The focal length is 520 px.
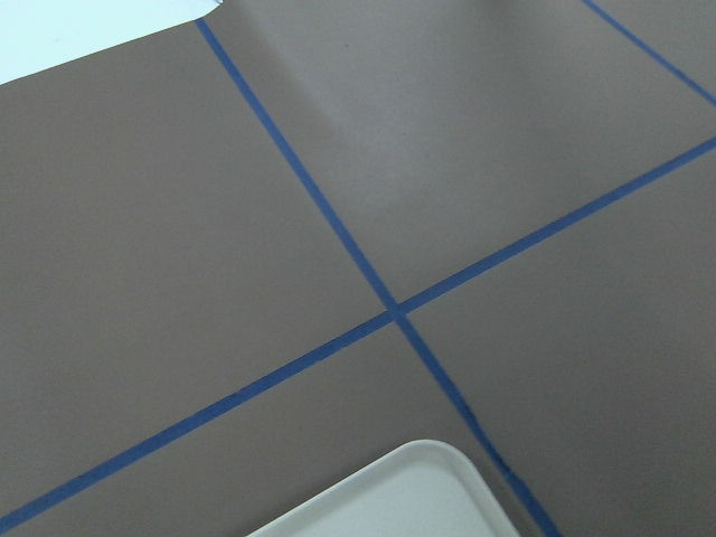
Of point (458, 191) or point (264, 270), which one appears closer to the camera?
point (264, 270)

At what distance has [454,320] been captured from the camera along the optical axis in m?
0.40

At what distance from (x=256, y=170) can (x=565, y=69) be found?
1.080ft

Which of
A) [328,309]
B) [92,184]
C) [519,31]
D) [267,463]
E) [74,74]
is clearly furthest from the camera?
[519,31]

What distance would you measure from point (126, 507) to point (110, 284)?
166mm

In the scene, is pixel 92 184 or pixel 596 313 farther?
pixel 92 184

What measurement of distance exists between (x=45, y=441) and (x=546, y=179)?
0.44 m

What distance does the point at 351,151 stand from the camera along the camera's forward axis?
1.553 ft

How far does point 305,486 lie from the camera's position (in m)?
0.34

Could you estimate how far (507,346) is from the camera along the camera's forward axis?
1.269 feet

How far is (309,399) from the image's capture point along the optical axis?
0.36 metres

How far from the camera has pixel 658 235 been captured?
0.43 metres

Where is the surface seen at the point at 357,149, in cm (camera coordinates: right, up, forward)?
(-0.1, 11.2, 47.5)

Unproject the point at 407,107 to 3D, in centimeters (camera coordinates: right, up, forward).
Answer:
(4.7, 15.7, 50.0)

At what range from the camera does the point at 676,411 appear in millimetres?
365

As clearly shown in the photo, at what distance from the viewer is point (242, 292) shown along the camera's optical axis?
1.328 ft

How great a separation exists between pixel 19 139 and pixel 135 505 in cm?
34.9

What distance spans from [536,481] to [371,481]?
0.11m

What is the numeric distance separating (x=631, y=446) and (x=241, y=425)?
0.875ft

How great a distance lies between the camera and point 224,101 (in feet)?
1.64

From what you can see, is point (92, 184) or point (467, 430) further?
point (92, 184)

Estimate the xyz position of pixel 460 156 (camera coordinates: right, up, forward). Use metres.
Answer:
(0.092, 0.105, 0.473)

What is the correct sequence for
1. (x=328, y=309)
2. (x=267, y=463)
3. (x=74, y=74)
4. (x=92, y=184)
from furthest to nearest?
1. (x=74, y=74)
2. (x=92, y=184)
3. (x=328, y=309)
4. (x=267, y=463)
